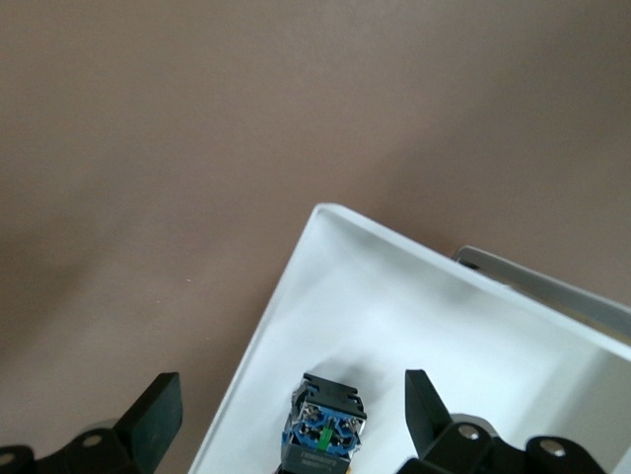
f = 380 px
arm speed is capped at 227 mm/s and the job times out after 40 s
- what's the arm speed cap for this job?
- 227 mm/s
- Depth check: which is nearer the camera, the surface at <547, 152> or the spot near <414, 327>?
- the spot near <414, 327>
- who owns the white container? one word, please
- unknown
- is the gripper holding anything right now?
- no, its jaws are open and nothing is gripped between them.
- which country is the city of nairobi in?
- kenya
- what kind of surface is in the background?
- it's a plain, smooth brown surface.
